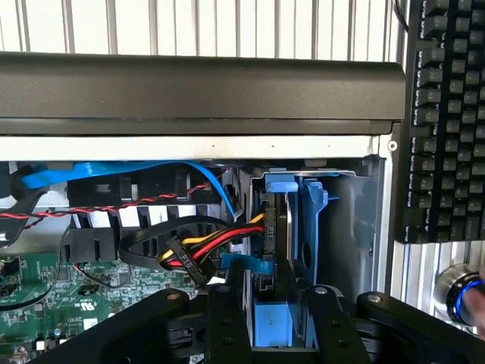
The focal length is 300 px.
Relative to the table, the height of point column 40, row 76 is 17.4 centimetres.
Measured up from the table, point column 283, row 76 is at 17.2 centimetres.
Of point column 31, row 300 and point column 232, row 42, point column 31, row 300 is higher.
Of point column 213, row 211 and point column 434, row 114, point column 434, row 114 is lower.
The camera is 31.7 centimetres above the table.
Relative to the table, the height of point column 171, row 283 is 2.3 centimetres.
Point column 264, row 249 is 15.6 centimetres above the table.
